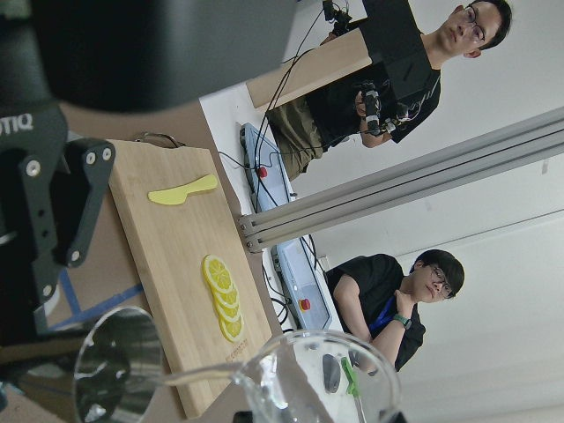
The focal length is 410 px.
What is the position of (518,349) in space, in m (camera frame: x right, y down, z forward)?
(1.410, 0.834, 2.433)

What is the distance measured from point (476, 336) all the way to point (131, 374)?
2.73 m

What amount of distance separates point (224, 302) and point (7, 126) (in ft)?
1.46

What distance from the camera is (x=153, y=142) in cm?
56.5

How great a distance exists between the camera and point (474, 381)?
2.53 m

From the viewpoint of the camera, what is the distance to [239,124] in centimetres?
116.3

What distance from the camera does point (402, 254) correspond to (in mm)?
2549

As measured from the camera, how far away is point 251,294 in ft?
2.13

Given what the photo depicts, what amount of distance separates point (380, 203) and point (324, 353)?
1.664ft

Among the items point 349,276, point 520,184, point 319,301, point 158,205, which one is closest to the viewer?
point 158,205

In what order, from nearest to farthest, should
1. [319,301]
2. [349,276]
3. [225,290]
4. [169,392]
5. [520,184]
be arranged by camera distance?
1. [169,392]
2. [225,290]
3. [319,301]
4. [349,276]
5. [520,184]

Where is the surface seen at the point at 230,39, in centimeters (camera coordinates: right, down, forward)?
(-1.0, -3.3, 7.9)

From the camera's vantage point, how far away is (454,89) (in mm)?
2318

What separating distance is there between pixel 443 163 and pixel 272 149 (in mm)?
723

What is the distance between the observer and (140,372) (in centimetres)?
17.5

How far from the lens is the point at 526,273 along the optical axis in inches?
92.80

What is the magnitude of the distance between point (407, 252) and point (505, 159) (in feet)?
6.66

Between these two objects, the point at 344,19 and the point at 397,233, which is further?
the point at 397,233

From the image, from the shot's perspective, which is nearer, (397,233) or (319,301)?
(319,301)

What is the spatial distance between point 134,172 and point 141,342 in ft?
1.13

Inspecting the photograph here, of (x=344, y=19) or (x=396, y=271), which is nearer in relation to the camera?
(x=344, y=19)

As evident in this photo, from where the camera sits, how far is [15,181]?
0.14 m

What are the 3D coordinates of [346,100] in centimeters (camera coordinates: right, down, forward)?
(25.4, -44.0, 162.6)
